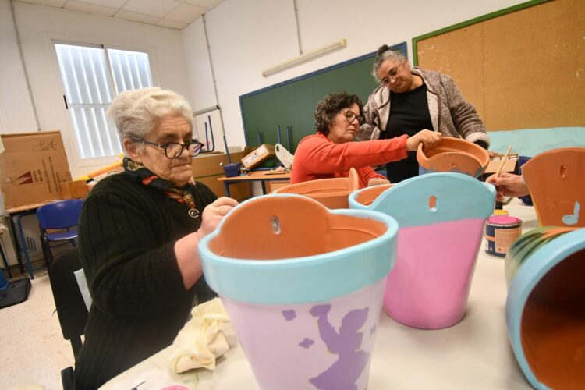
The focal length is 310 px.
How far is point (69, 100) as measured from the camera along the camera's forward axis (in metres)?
4.22

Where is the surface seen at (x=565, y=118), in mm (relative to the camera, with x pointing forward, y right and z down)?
(2281, 2027, -570)

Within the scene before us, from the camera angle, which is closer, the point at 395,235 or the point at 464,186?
the point at 395,235

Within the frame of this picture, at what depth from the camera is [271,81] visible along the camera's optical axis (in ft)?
14.0

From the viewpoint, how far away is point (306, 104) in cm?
388

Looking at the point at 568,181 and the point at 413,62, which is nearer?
the point at 568,181

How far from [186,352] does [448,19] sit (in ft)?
10.4

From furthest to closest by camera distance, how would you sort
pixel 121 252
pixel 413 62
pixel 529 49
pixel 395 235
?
pixel 413 62, pixel 529 49, pixel 121 252, pixel 395 235

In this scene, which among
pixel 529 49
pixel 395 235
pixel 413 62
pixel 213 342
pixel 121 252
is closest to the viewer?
pixel 395 235

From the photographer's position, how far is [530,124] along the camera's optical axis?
2.42 metres

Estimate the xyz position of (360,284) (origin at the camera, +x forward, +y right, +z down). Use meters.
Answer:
(0.26, 0.06, 0.07)

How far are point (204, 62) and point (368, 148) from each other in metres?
4.74

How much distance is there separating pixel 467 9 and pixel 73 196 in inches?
175

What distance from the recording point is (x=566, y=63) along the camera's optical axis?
7.29 ft

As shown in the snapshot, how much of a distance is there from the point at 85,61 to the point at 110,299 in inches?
198

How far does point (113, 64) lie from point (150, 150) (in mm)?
4755

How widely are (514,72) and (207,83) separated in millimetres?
4312

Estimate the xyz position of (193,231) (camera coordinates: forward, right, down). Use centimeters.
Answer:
(96, -31, 11)

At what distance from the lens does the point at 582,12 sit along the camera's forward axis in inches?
83.4

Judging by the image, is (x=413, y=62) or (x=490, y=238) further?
(x=413, y=62)

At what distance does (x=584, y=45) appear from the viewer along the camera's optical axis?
2.15 metres

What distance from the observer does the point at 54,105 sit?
4.04 m

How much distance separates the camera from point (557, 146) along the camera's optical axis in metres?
2.29
